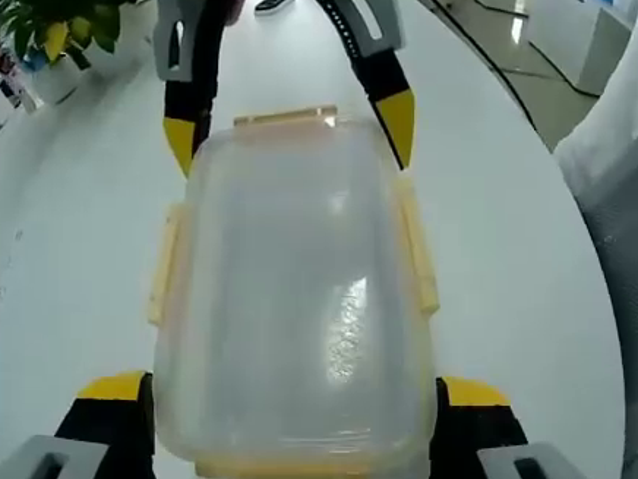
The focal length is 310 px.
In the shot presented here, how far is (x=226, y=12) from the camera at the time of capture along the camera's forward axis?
122 mm

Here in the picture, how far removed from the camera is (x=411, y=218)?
126mm

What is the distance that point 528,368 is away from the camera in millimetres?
148

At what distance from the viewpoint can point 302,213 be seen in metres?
0.14

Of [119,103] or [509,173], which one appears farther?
[119,103]

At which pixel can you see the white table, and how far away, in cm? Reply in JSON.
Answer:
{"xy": [51, 254], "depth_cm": 23.4}

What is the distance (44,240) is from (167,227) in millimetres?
256

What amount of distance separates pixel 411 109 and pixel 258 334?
0.13 metres

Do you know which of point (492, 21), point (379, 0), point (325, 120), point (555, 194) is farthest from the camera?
point (492, 21)

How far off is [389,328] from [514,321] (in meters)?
0.12

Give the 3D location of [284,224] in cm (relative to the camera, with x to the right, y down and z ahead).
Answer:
(-1.5, -0.7, 13.9)

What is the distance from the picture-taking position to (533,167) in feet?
0.73

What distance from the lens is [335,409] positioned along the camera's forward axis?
0.318ft

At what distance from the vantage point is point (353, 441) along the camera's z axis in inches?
3.50

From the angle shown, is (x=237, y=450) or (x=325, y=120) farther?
(x=325, y=120)

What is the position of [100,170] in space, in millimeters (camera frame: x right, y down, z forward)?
(-250, -79, 285)

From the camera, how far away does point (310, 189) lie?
0.483 ft

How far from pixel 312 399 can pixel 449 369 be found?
3.92 inches
